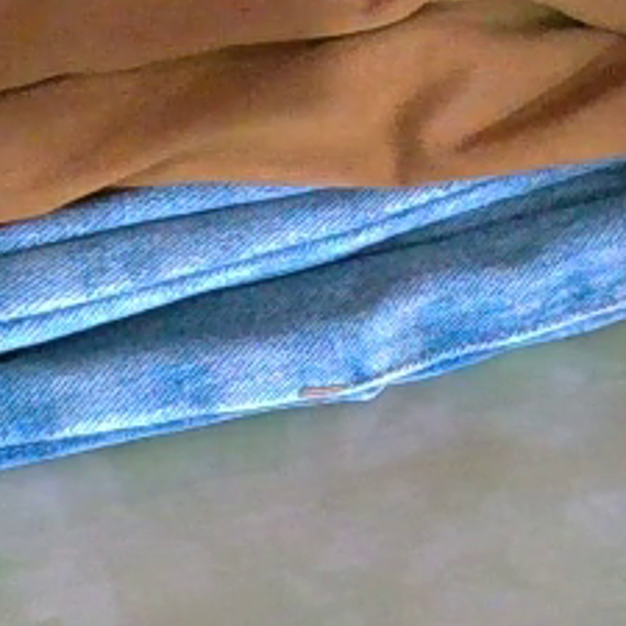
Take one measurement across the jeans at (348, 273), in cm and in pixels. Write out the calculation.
Actual size ≈ 4.1 cm
Endpoints: (333, 191), (372, 396)
Apparent size = sqrt((372 - 333)^2 + (396 - 191)^2) = 209 px
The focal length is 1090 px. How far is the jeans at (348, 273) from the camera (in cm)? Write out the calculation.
Distance = focal length * actual size / apparent size = 1090 * 4.1 / 209 = 21.4 cm
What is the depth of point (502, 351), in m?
0.23
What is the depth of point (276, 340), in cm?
20.7
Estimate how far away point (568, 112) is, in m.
0.20
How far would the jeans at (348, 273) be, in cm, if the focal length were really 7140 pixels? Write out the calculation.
Distance = focal length * actual size / apparent size = 7140 * 4.1 / 209 = 140.1 cm
